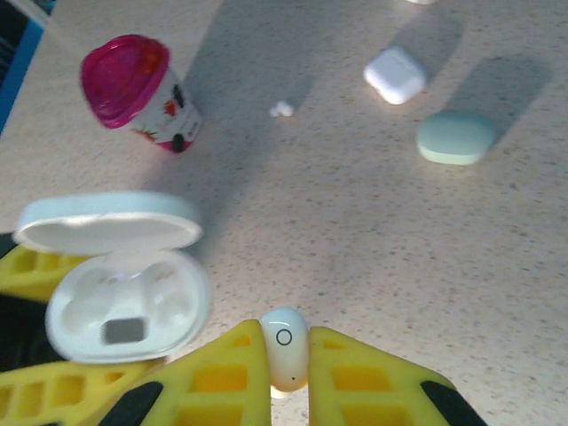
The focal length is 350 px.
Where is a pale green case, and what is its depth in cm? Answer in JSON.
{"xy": [455, 138], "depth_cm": 28.4}
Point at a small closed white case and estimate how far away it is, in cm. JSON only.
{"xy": [395, 75], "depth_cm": 32.7}
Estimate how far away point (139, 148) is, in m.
0.443
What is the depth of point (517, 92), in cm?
30.4
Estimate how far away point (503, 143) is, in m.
0.294
